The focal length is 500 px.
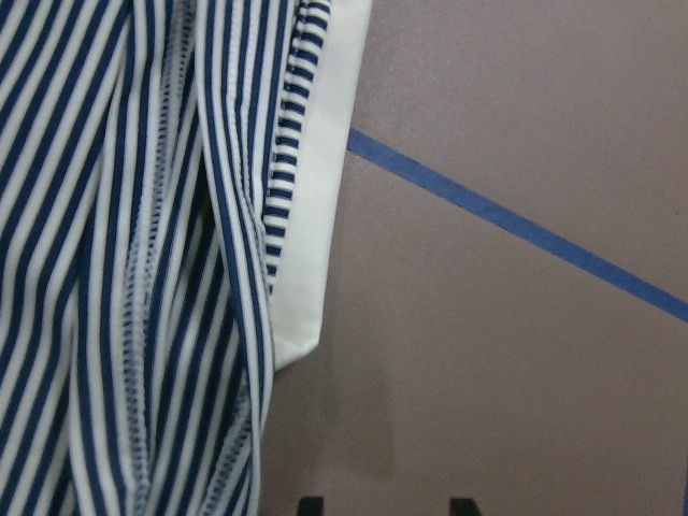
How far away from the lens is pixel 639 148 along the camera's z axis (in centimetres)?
26.6

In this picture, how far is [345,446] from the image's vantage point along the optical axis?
0.178 meters

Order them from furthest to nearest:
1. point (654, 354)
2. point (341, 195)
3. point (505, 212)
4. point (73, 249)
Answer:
point (654, 354) > point (505, 212) > point (341, 195) > point (73, 249)

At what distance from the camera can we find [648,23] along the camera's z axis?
28.7 centimetres

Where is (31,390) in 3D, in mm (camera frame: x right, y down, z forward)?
(-88, 38, 139)

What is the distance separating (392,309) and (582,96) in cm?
15.8

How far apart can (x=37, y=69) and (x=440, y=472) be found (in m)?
0.195

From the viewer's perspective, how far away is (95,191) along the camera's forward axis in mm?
151

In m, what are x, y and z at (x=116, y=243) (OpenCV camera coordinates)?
(-0.069, -0.004, 0.149)

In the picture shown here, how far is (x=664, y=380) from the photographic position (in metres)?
0.245

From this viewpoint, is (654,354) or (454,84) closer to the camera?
(454,84)

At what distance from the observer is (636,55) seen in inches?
10.94

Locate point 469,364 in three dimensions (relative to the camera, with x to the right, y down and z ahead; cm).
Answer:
(5.1, 4.4, 20.3)

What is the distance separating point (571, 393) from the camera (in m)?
0.221

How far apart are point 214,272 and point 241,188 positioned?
1.15 inches

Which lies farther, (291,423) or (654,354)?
(654,354)

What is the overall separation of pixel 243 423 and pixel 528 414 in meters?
0.124

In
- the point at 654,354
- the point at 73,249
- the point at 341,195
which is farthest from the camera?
the point at 654,354

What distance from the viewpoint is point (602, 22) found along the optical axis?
0.271m

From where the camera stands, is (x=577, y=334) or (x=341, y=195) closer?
(x=341, y=195)

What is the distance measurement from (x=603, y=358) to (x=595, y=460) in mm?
46

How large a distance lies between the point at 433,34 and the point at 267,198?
0.116 meters

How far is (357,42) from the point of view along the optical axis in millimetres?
195
